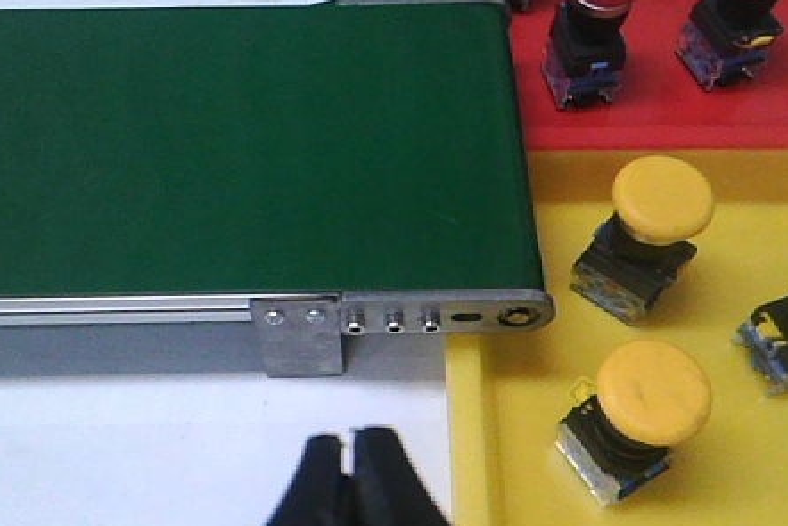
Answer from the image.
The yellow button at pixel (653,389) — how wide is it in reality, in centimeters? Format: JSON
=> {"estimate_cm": 3.7}
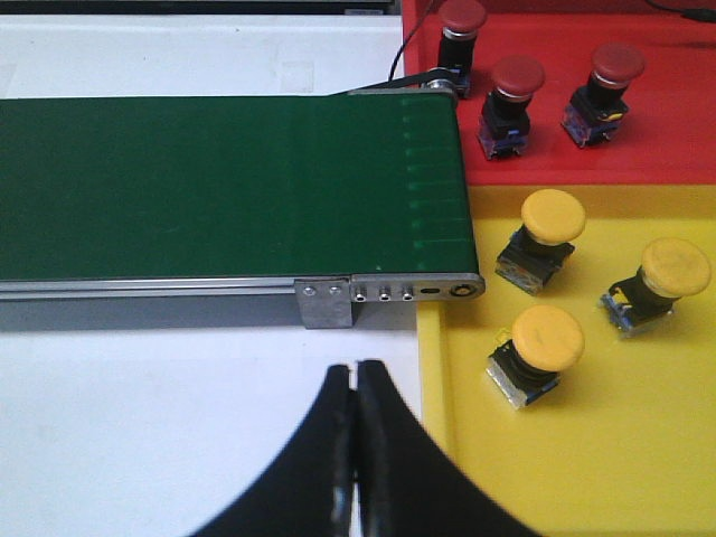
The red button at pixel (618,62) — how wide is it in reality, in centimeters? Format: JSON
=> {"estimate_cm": 3.5}
